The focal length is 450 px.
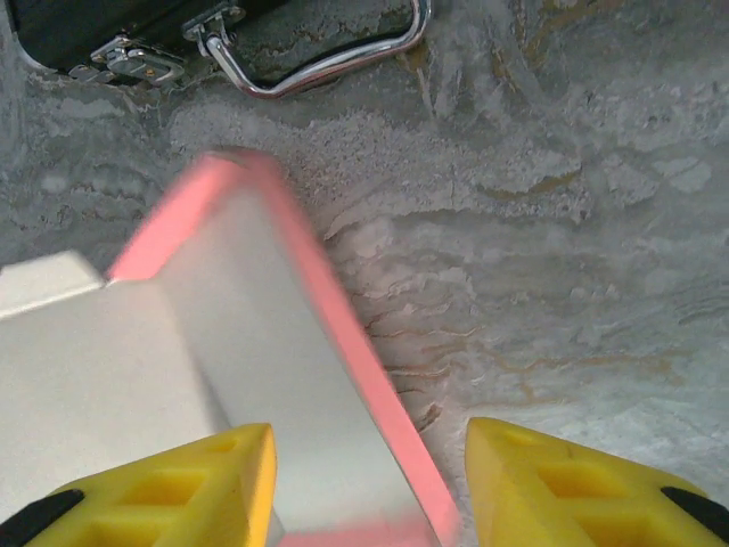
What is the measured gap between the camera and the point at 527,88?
6.76 inches

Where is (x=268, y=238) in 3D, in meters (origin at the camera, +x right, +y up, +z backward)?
(-0.052, 0.019, -0.237)

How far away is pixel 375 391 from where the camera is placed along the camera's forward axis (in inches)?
8.69

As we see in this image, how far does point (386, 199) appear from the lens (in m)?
0.208

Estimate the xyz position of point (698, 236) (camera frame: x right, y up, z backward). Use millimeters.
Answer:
(116, 13, -154)

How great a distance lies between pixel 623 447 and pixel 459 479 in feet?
0.245

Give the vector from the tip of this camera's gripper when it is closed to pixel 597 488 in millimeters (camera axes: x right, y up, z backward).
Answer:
(35, 2, 24)

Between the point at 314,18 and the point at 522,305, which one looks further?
the point at 314,18

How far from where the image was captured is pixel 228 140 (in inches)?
9.72

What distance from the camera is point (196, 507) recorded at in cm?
6.1

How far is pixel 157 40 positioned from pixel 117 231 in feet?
0.478

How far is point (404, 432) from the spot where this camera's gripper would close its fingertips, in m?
0.134

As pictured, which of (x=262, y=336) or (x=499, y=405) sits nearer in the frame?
(x=499, y=405)

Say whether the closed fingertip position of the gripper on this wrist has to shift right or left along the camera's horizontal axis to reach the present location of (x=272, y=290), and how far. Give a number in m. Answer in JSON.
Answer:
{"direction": "left", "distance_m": 0.052}

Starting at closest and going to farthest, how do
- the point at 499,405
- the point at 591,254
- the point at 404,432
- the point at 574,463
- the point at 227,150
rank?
the point at 574,463
the point at 591,254
the point at 499,405
the point at 404,432
the point at 227,150

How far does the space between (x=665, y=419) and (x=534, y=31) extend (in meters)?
0.156

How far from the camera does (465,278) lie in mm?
196

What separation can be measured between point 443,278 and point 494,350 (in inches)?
1.52

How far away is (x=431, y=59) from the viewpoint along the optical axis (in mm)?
187

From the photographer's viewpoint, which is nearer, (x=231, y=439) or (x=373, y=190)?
(x=231, y=439)

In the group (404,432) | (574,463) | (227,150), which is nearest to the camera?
(574,463)

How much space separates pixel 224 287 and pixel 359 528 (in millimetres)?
155

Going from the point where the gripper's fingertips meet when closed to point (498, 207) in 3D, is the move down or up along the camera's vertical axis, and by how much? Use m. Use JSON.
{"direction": "up", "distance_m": 0.063}

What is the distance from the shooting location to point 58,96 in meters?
0.314

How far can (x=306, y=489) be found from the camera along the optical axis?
258 mm

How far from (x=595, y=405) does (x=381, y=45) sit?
173 mm

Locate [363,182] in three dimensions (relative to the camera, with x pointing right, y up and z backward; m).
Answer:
(-0.001, 0.043, -0.212)
